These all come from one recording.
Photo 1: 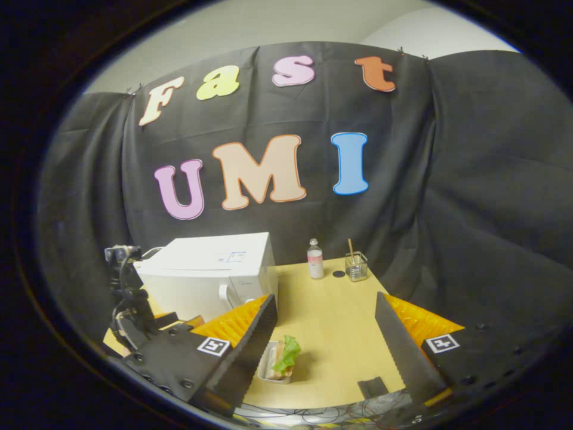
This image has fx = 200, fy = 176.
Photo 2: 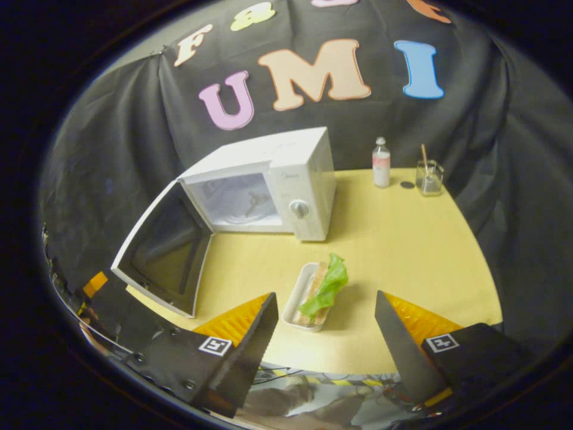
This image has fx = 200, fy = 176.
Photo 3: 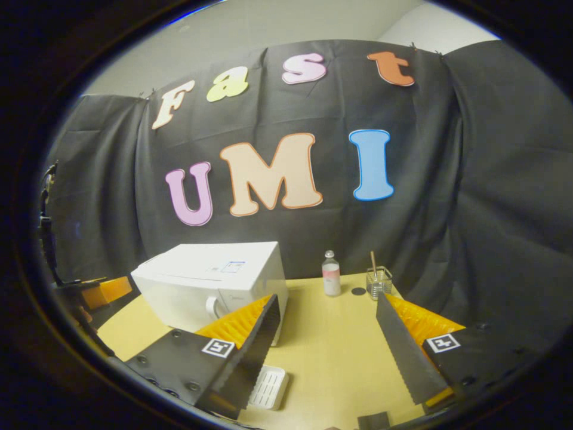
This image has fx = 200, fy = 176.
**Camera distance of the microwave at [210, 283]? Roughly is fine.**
38 cm.

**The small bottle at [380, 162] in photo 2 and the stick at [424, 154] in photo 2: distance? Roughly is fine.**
18 cm.

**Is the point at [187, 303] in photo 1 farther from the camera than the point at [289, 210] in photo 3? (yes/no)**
No.

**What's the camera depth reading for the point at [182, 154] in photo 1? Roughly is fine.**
73 cm.

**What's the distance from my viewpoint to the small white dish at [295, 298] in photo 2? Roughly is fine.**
36 cm.

